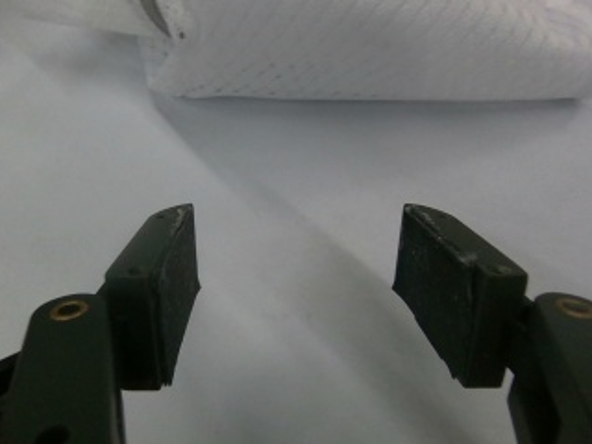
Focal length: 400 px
the surface at (x=461, y=276) depth estimate (inches) = 3
the surface at (x=235, y=82) observed depth (inches) = 6
farthest of the surface at (x=50, y=91) and the cloth located at (x=383, y=47) = surface at (x=50, y=91)
camera range to the surface at (x=56, y=176) (inches) = 7
Euclidean the cloth located at (x=383, y=47)–the surface at (x=461, y=276) (inches) = 3
